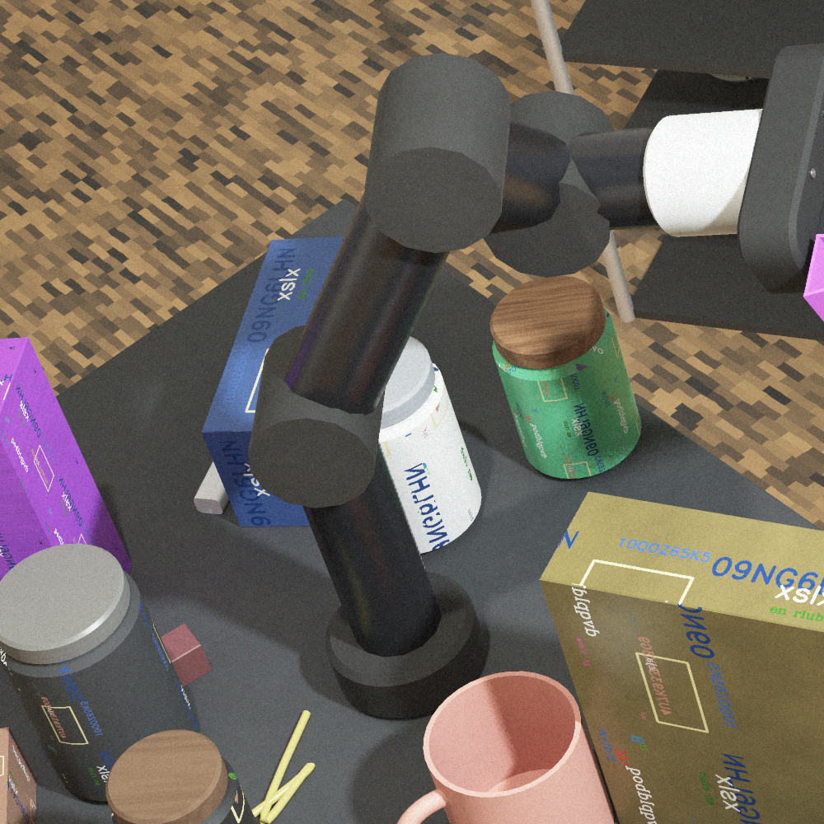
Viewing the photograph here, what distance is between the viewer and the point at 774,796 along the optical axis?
158.1 cm

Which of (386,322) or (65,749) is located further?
(65,749)

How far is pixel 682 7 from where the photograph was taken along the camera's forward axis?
2853 millimetres

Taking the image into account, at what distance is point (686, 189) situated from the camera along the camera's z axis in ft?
5.100

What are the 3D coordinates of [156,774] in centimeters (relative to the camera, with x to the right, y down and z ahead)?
(-12.9, 18.4, 159.3)

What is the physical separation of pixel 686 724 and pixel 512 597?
251 mm

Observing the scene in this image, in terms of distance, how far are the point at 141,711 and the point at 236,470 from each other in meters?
0.196

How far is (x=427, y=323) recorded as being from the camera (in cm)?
199.3

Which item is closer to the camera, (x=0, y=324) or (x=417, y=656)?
(x=417, y=656)

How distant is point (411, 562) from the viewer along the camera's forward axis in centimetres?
171.3

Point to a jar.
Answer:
(564, 377)

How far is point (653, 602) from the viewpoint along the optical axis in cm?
150.7

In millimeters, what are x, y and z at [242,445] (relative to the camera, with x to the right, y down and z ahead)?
(-99, 20, 1847)

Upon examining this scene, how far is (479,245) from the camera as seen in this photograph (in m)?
3.208

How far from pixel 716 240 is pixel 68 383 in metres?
0.676

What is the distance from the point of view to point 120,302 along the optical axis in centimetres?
328.9

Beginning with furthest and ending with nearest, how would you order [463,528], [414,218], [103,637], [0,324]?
[0,324] → [463,528] → [103,637] → [414,218]

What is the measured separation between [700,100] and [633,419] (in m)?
1.209
